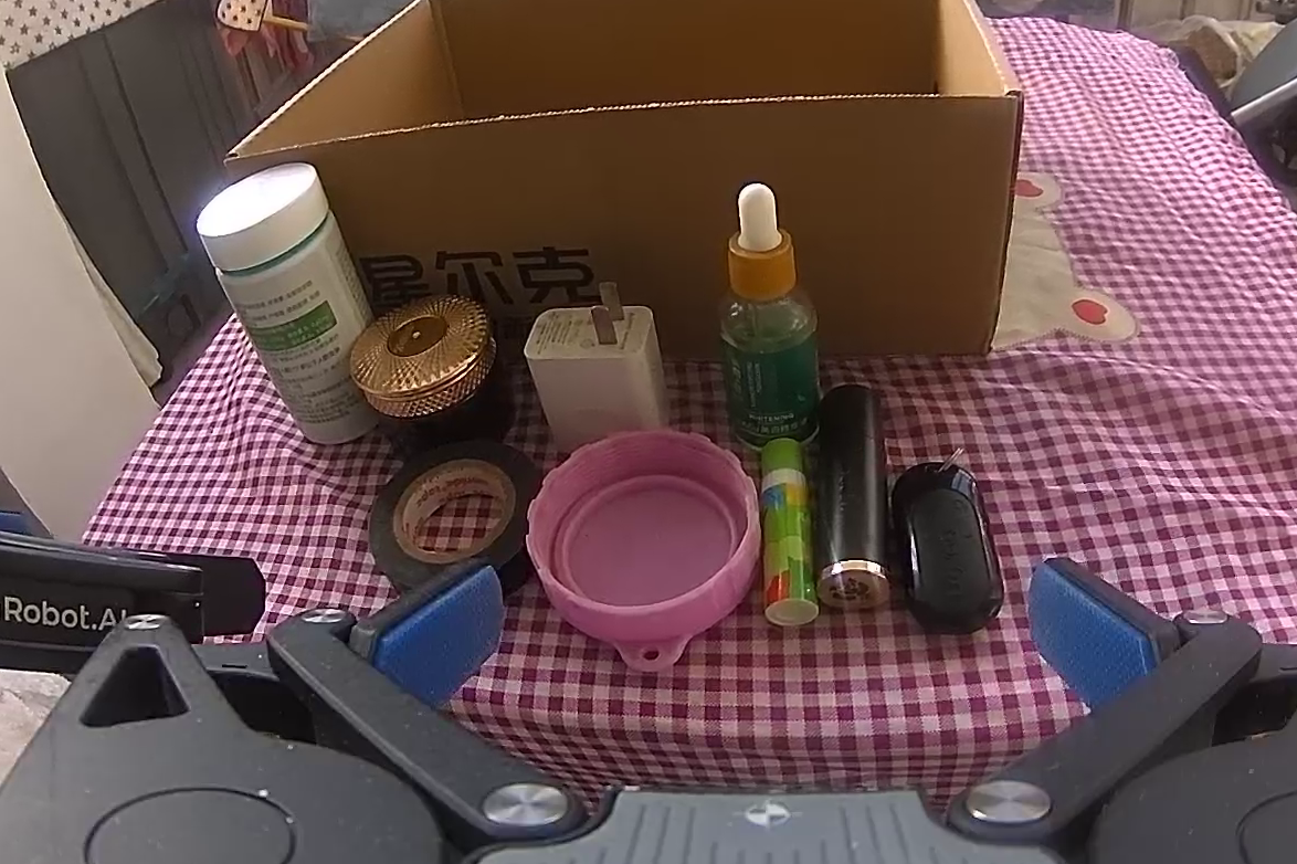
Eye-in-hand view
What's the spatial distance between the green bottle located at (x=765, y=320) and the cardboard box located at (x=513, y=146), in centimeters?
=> 10.5 cm
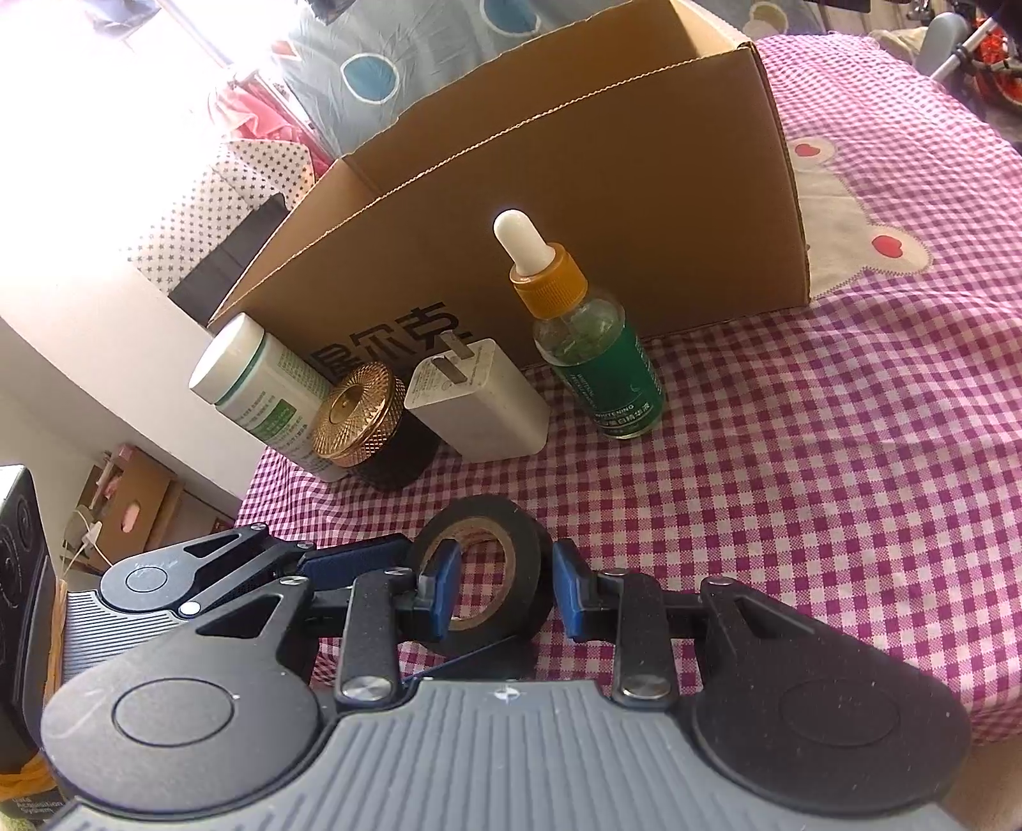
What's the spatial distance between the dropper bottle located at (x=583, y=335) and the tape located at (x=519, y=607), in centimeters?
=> 8.3 cm
